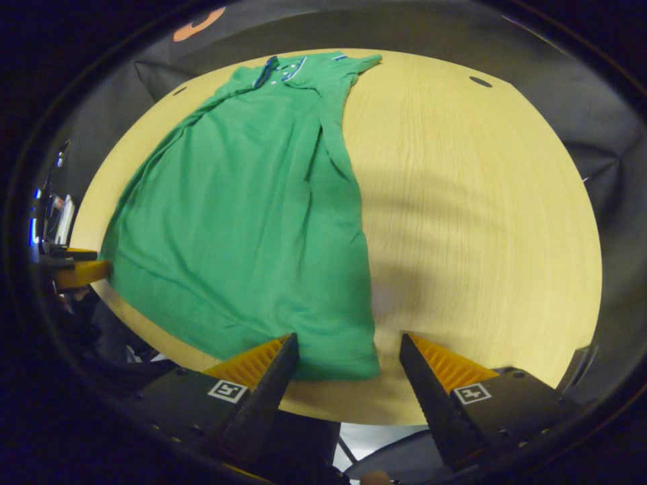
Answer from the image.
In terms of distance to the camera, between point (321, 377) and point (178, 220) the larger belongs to point (178, 220).
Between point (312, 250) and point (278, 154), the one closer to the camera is point (312, 250).
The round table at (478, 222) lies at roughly 14.6 cm from the camera.
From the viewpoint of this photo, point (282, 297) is 14.6 cm away.
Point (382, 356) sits 12.8 cm from the camera.
